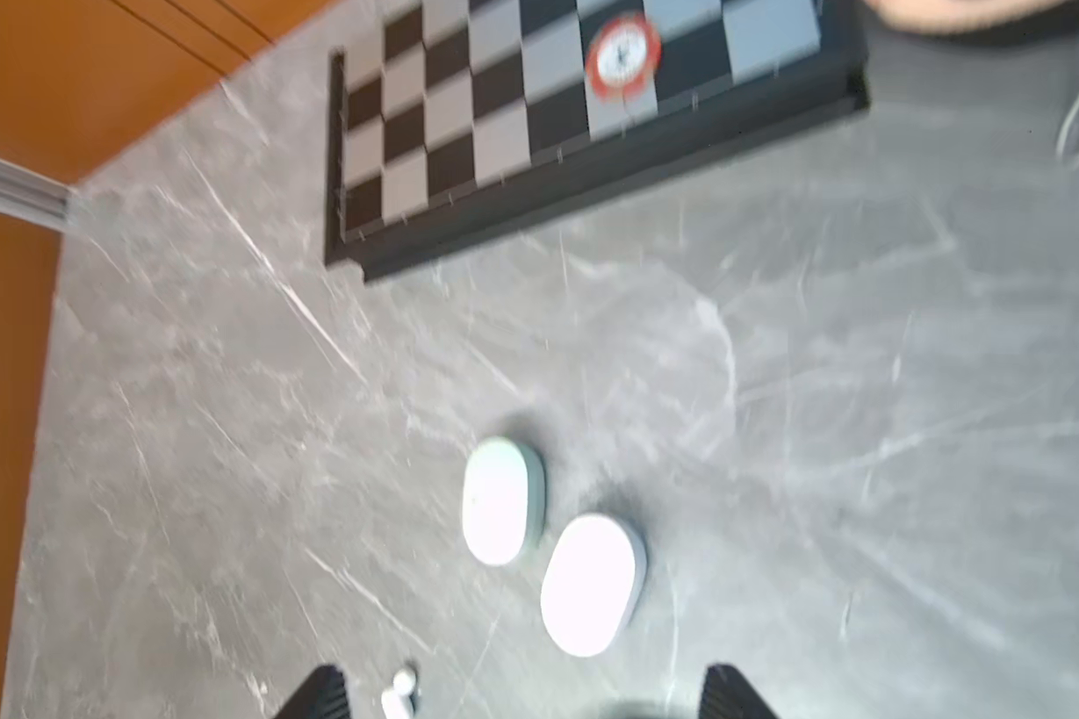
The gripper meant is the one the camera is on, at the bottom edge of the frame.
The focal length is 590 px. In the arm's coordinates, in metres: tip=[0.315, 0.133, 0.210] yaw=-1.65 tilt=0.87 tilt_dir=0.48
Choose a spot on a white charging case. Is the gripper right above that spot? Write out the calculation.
White charging case: at (597, 569)
Where the gripper would land: (756, 575)
Gap right in the picture ≈ -0.068 m
Gap up in the picture ≈ 0.001 m
Picture right, in the arm's axes = (cos(yaw), sin(yaw)) = (cos(-1.65), sin(-1.65)) = (-0.079, -0.997)
Picture up, in the arm's axes = (-sin(yaw), cos(yaw)) = (0.997, -0.079)
Move = gap right * picture right + gap up * picture up = -0.068 * (-0.079, -0.997) + 0.001 * (0.997, -0.079) = (0.006, 0.068) m
New position = tip + move = (0.315, 0.133) + (0.006, 0.068) = (0.321, 0.201) m
Distance to move = sqrt(0.006^2 + 0.068^2) = 0.068 m
Lined up (within 0.02 m)? 0.068 >= 0.02, so no
